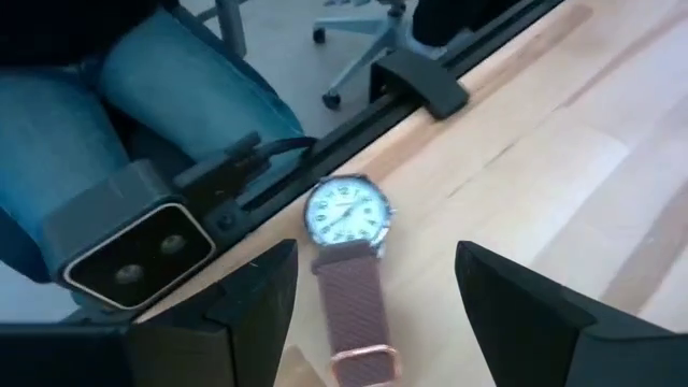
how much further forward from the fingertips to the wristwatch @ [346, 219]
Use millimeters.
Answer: 50 mm
